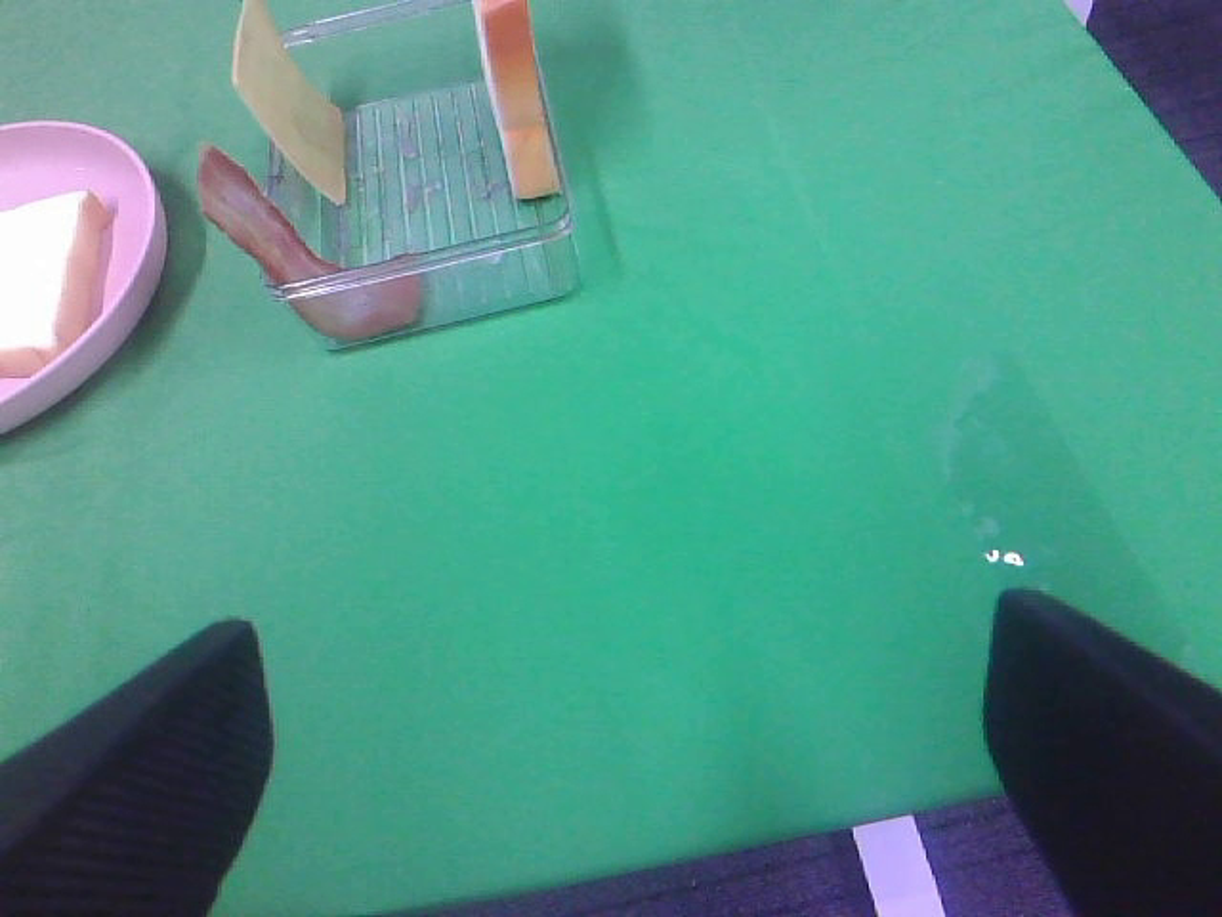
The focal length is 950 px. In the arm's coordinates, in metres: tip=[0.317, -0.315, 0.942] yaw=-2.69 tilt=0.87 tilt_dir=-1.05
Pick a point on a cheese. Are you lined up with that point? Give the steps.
Cheese: at (52, 258)
Where the gripper would land, going straight down: (652, 841)
Gap right in the picture ≈ -0.277 m
Gap up in the picture ≈ 0.261 m
Picture right, in the arm's axes = (cos(yaw), sin(yaw)) = (cos(-2.69), sin(-2.69)) = (-0.900, -0.436)
Picture up, in the arm's axes = (-sin(yaw), cos(yaw)) = (0.436, -0.900)
Move = gap right × picture right + gap up × picture up = -0.277 × (-0.900, -0.436) + 0.261 × (0.436, -0.900) = (0.363, -0.114) m
Target = tip + move = (0.317, -0.315) + (0.363, -0.114) = (0.680, -0.429) m
Length of the move = √(0.363² + (-0.114)²) = 0.380 m
Lined up (within 0.02 m)? 0.380 ≥ 0.02, so no
